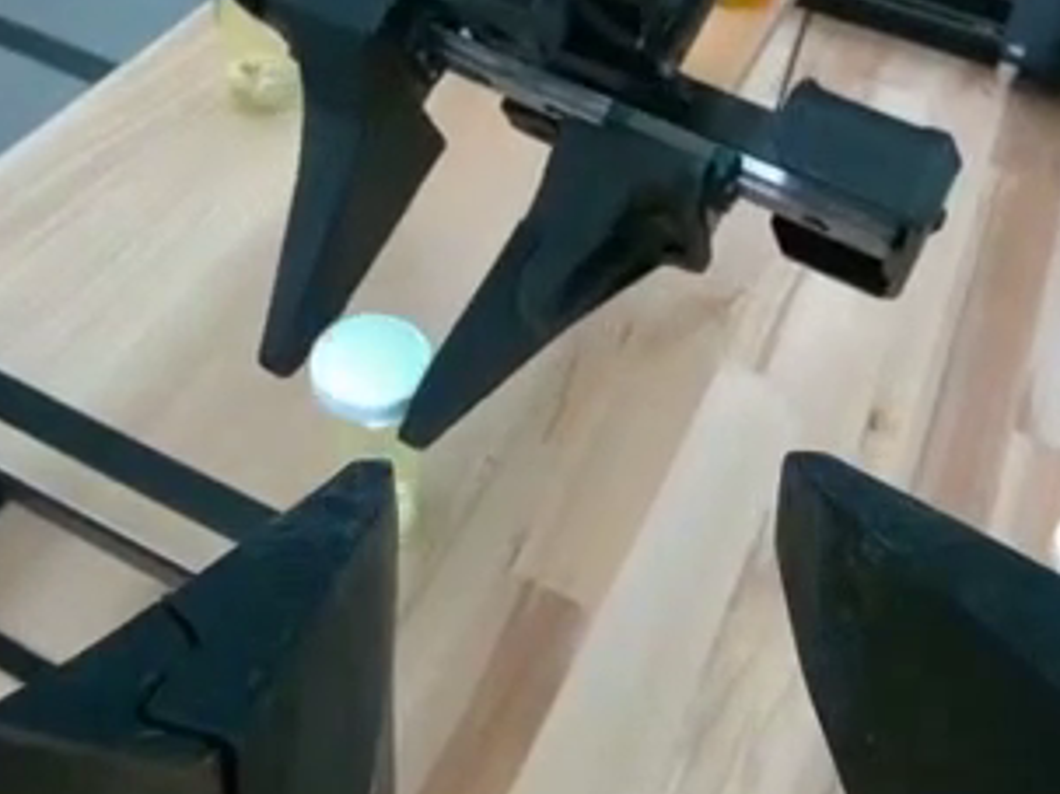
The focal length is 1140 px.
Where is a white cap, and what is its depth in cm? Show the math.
Pixel: (376, 351)
Edges: (321, 343), (414, 390)
Apparent span = √((414 − 321)² + (390 − 343)²) = 104 px
Physical span ≈ 2.3 cm
Depth = focal length × physical span / apparent span = 1140 × 2.3 / 104 = 25.2 cm
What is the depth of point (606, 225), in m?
0.229
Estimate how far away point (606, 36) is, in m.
0.231
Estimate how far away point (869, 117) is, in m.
0.207
